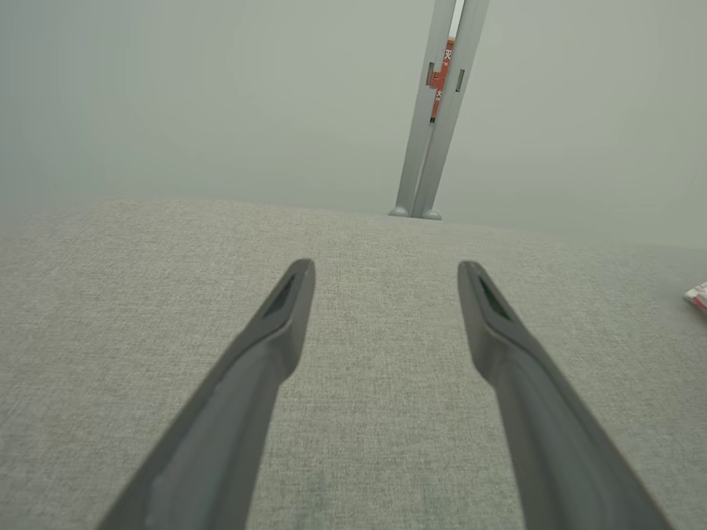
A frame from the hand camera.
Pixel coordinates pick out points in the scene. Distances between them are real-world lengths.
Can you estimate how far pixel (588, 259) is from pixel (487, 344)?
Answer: 13.8in.
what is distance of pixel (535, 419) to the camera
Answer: 2.4in.
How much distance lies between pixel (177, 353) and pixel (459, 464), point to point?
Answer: 6.2in.
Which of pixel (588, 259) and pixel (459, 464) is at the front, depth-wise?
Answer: Pixel (459, 464).
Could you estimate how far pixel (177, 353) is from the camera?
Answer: 8.1in.
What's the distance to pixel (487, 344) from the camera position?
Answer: 3.1in.
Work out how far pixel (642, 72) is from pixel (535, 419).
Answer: 30.8in.
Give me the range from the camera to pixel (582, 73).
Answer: 22.5in.
